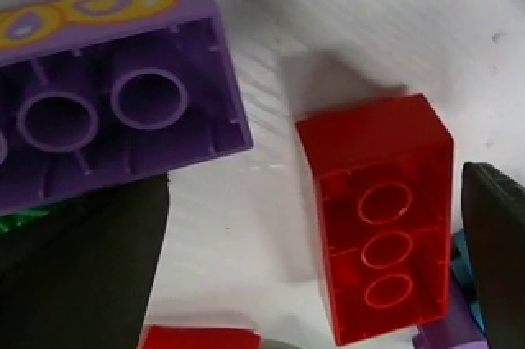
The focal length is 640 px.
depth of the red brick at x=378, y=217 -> about 14.9 cm
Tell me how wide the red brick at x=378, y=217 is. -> about 3.1 cm
